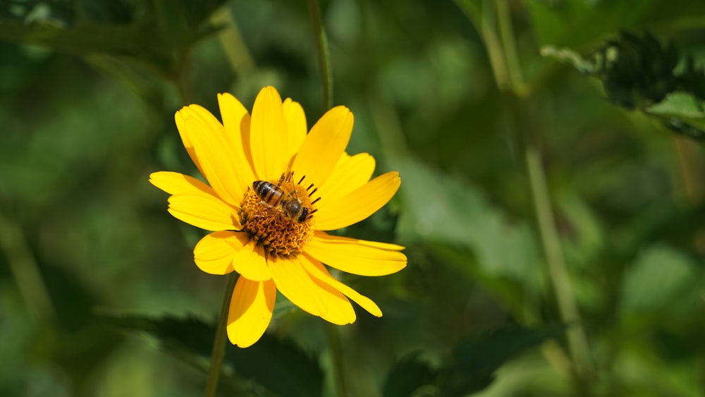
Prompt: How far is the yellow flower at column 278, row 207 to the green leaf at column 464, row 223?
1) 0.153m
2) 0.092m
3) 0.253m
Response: 2

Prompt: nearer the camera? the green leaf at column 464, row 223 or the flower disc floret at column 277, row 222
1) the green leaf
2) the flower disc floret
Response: 2

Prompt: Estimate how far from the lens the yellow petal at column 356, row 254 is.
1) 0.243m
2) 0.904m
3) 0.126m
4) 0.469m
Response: 1

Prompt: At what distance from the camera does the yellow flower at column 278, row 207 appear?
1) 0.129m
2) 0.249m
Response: 2

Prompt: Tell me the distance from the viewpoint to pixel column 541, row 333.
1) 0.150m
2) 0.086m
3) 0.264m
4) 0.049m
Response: 3

